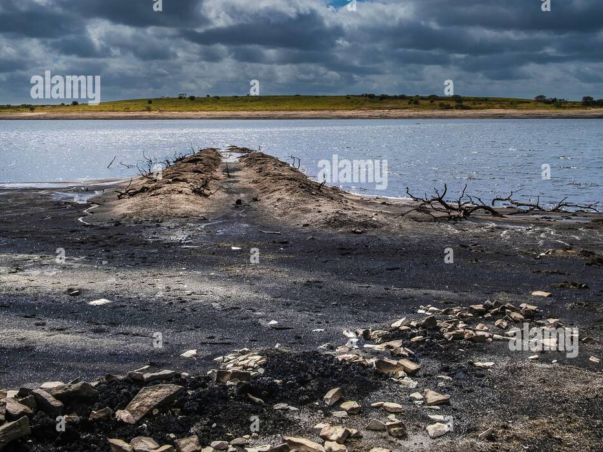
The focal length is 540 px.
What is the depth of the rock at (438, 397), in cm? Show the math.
Opposite edges: (423, 397), (450, 397)
Physical size ≈ 28.8 cm
Size in pixels = 450 − 423 = 27 px
Distance = focal length × physical size ÷ size in pixels = 540 × 28.8 ÷ 27 = 576.0 cm
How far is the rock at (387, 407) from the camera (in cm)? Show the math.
Opposite edges: (371, 404), (403, 409)
Physical size ≈ 33.9 cm
Size in pixels = √((403 − 371)² + (409 − 404)²) = 32 px
Distance = focal length × physical size ÷ size in pixels = 540 × 33.9 ÷ 32 = 572.1 cm
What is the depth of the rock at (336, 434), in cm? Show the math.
Opposite edges: (320, 430), (348, 436)
Physical size ≈ 27.8 cm
Size in pixels = √((348 − 320)² + (436 − 430)²) = 29 px
Distance = focal length × physical size ÷ size in pixels = 540 × 27.8 ÷ 29 = 517.7 cm
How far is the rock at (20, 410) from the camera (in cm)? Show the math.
Opposite edges: (5, 410), (32, 410)
Physical size ≈ 25.3 cm
Size in pixels = 32 − 5 = 27 px
Distance = focal length × physical size ÷ size in pixels = 540 × 25.3 ÷ 27 = 506.0 cm
